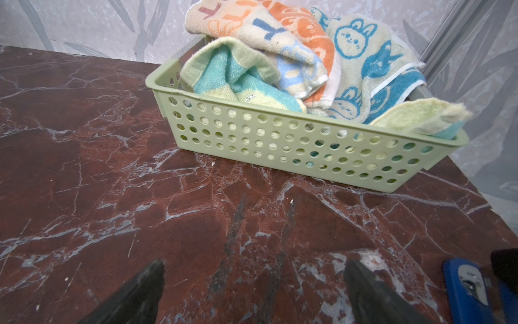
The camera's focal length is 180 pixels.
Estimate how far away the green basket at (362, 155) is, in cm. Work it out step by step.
Physical size ≈ 28.0 cm
Edges: (148, 75), (415, 173)
Size in the image = sqrt((415 - 148)^2 + (173 - 75)^2) = 284 px
Distance from the camera = focal length * physical size / size in the image = 180 * 28.0 / 284 = 17.7 cm
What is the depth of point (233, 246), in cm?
16.7
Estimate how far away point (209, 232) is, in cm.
17.2
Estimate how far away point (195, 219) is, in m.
0.179
